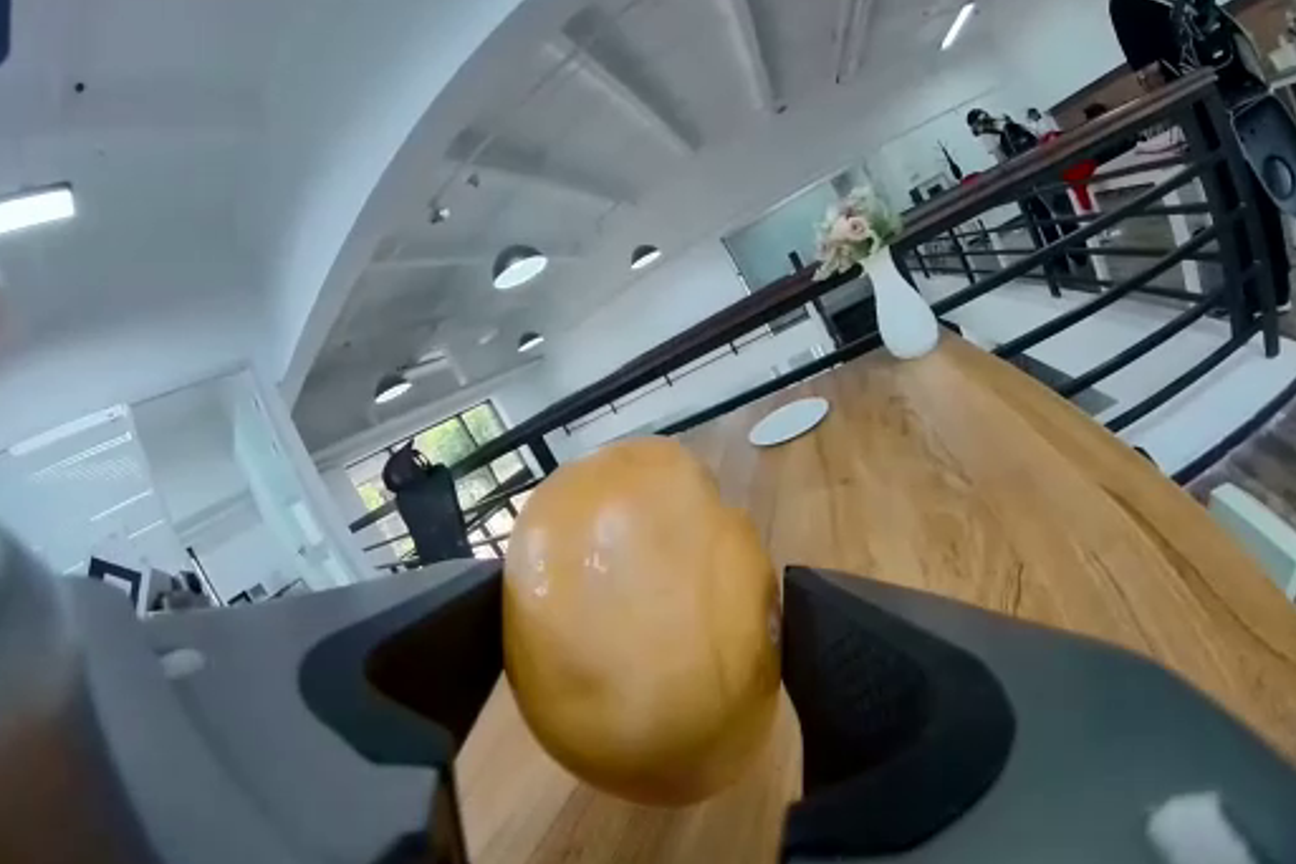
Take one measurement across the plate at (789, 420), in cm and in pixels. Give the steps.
True size ~ 15.1 cm
Opposite edges: (752, 441), (826, 404)
Size in pixels = sqrt((826 - 752)**2 + (441 - 404)**2) = 83 px
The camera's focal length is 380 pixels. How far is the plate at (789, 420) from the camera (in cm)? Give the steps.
Distance = focal length * true size / size in pixels = 380 * 15.1 / 83 = 69.1 cm
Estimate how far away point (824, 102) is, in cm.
487.0
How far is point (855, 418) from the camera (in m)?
0.557
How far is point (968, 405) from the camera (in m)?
0.397
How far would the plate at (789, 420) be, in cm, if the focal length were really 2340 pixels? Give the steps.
Distance = focal length * true size / size in pixels = 2340 * 15.1 / 83 = 425.7 cm
